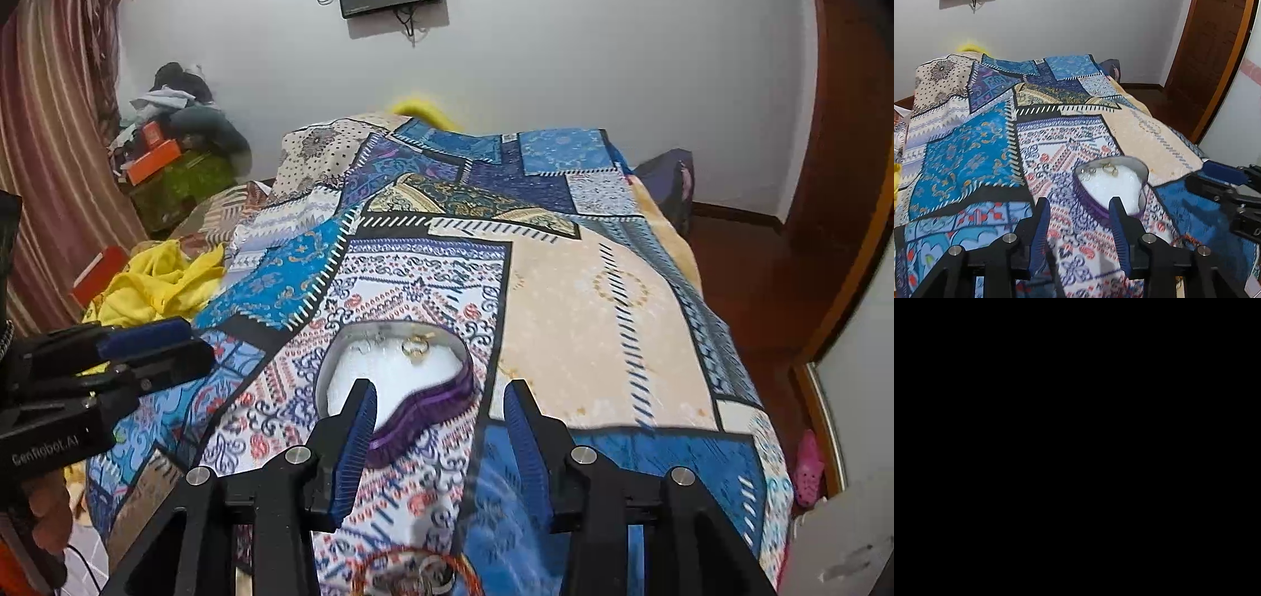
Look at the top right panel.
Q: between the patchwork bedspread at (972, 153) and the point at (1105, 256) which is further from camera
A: The patchwork bedspread at (972, 153).
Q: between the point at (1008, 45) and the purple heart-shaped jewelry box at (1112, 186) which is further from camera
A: The point at (1008, 45).
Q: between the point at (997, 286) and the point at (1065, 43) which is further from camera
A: The point at (1065, 43).
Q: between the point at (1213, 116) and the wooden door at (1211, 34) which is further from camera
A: The wooden door at (1211, 34).
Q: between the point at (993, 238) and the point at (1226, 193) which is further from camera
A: The point at (993, 238).
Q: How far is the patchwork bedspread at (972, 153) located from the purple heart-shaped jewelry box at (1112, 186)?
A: 20.5 cm.
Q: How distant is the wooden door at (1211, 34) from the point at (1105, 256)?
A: 207.7 cm.
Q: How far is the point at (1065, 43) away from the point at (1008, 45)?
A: 47.1 cm.
